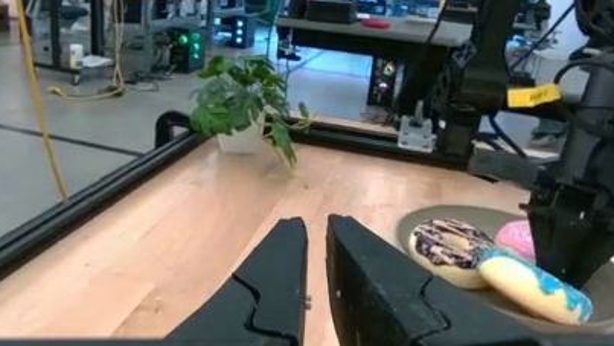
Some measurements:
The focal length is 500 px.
For this image, is the point at (67, 121) less than 2000 millimeters away from the camera?
[A] Yes
[B] No
B

Which one's nearer, the point at (182, 305) or the pink donut seen at (520, 238)?
[A] the point at (182, 305)
[B] the pink donut seen at (520, 238)
A

Report the depth value at the point at (299, 122).
[A] 690 millimeters
[B] 201 millimeters
[C] 373 millimeters
[D] 1278 millimeters
A

